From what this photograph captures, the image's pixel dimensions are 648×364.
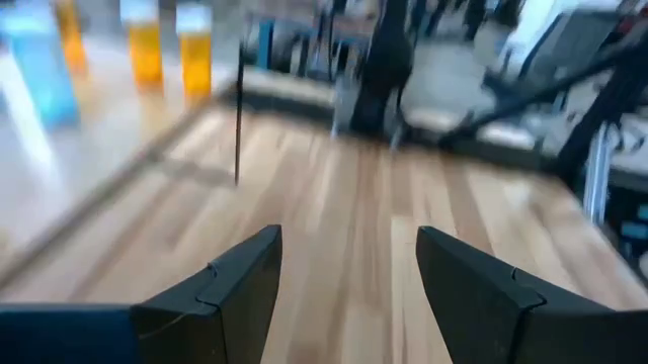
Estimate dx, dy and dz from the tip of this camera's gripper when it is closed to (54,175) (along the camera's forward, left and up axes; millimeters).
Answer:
(67, 158, 24)

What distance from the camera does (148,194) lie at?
0.385 m

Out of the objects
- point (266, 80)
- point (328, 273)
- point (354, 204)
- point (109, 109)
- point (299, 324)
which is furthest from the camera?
point (266, 80)

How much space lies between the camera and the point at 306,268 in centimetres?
33.6

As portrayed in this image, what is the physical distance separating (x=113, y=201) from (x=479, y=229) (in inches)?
17.71

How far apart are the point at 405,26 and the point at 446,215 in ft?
0.935

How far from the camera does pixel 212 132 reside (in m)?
0.520

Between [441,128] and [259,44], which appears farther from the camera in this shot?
[259,44]

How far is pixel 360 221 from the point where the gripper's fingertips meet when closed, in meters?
0.301

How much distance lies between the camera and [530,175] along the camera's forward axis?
576 millimetres

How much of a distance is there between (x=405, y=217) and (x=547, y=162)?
0.335 meters

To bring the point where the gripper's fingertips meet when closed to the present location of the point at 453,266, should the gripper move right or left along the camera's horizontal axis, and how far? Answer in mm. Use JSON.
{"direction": "right", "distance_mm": 22}

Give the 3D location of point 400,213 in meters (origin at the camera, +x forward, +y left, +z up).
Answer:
(0.434, -0.098, -0.038)

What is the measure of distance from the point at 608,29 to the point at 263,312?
10.154 ft

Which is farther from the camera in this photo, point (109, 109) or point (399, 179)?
point (399, 179)

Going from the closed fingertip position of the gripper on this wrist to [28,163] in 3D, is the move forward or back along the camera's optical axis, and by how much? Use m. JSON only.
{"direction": "forward", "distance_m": 0.071}

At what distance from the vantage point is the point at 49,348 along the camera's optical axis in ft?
0.113

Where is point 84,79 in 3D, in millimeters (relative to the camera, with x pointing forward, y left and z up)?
(272, 203, 89)

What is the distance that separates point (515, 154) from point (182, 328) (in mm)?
668

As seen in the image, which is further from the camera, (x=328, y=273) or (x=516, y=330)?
(x=328, y=273)

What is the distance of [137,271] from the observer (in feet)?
0.988

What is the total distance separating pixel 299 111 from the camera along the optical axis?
60.5 centimetres

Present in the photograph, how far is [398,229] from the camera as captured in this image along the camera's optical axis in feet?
1.341

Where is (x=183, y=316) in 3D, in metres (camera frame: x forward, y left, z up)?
(0.046, 0.020, -0.019)

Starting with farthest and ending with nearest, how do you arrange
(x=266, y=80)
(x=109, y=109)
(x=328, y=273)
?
(x=266, y=80)
(x=328, y=273)
(x=109, y=109)

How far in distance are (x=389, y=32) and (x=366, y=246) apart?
0.326 m

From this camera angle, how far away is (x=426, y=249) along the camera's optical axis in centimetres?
9.8
